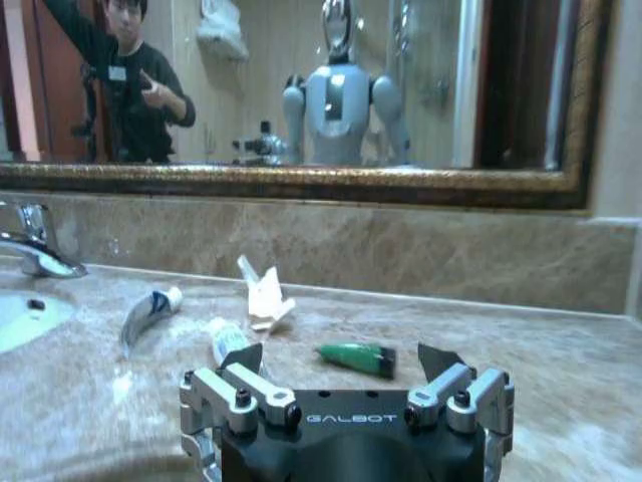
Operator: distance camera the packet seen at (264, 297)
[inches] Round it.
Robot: Close to 21 inches.
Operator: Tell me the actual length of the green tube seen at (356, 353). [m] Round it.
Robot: Best guess, 0.09 meters.
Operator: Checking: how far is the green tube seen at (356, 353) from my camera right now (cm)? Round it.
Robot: Roughly 39 centimeters from the viewpoint.
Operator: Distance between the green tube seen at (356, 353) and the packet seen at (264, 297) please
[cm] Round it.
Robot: ~20 centimeters
